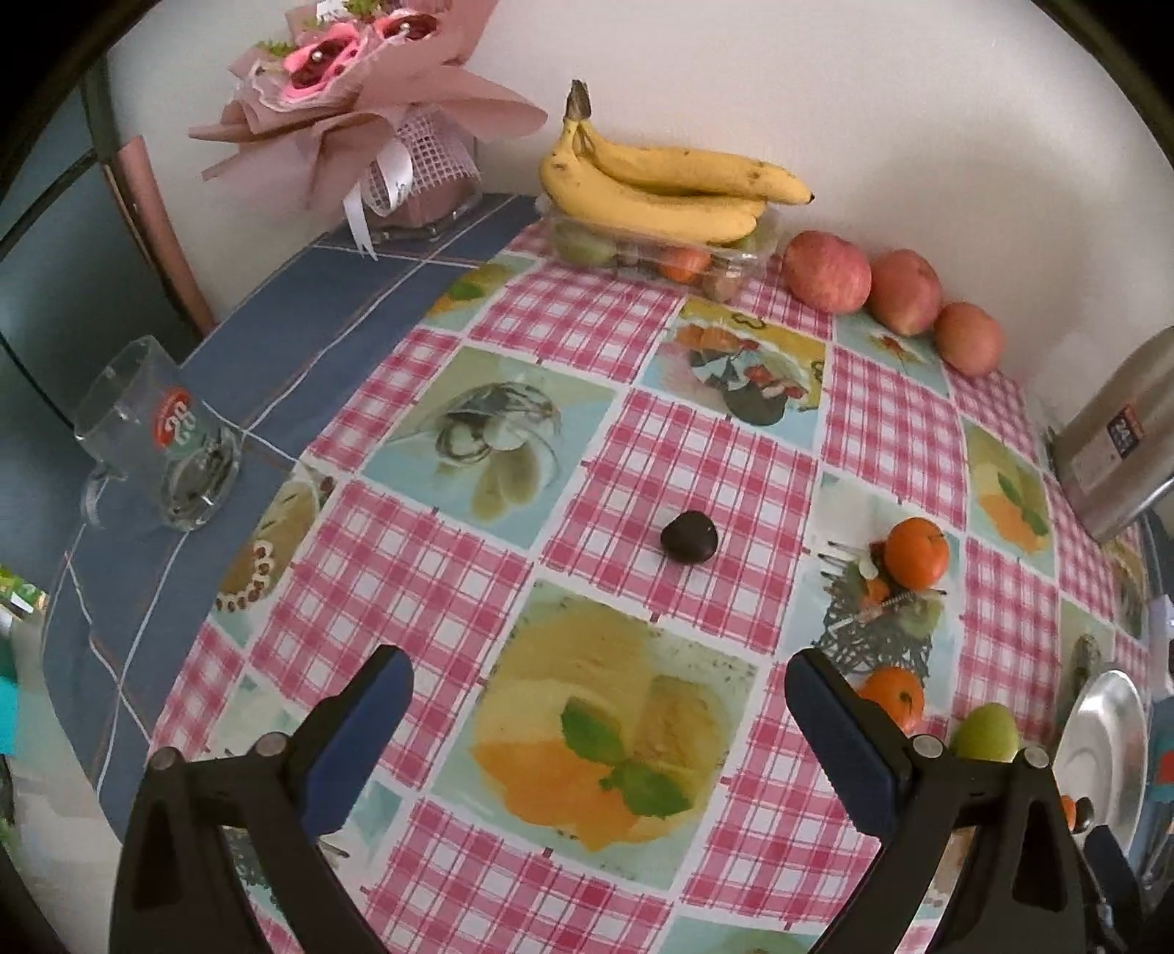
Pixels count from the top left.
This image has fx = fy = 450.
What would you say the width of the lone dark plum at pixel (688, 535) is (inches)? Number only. 1.1
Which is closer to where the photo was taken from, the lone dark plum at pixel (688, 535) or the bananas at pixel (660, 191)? lone dark plum
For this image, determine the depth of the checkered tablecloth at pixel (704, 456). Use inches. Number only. 9.8
